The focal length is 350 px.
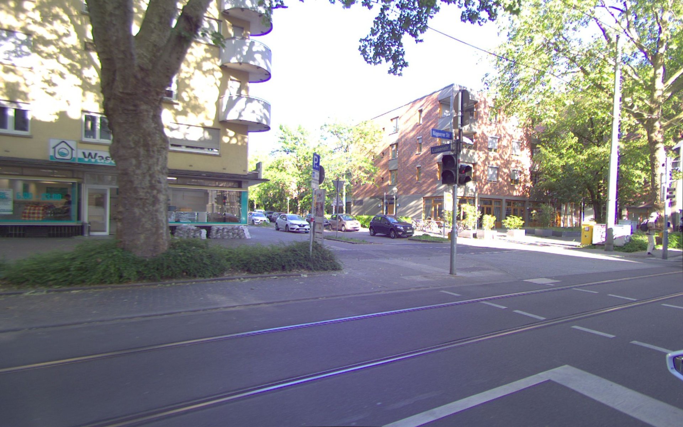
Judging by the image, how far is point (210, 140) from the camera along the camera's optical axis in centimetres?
1817

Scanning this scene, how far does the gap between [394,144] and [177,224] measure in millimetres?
31258

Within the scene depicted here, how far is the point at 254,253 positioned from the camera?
8.58 m

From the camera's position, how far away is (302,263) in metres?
8.94

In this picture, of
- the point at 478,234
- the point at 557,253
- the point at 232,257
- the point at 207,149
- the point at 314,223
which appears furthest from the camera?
the point at 478,234

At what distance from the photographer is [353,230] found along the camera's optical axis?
101 ft

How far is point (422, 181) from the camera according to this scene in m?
37.2

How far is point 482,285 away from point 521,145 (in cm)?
3691

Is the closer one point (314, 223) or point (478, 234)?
point (314, 223)

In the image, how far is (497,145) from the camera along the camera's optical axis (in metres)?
37.3

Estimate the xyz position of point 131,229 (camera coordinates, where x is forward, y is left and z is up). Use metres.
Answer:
(7.02, 4.26, -0.26)

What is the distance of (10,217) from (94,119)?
5.06m

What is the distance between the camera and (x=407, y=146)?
129ft

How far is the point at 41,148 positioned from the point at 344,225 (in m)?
21.4

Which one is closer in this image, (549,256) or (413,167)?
(549,256)

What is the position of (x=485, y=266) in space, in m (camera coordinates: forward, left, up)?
(10.47, -4.23, -1.44)

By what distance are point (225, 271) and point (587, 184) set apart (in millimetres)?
38618

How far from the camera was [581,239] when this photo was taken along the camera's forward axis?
63.1 ft

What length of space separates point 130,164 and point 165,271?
2.16 m

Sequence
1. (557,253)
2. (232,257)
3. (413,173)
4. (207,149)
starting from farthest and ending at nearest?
(413,173), (207,149), (557,253), (232,257)

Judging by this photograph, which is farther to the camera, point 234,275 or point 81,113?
point 81,113

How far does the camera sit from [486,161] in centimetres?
3649

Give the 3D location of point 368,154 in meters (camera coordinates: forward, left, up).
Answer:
(46.94, -3.20, 7.95)
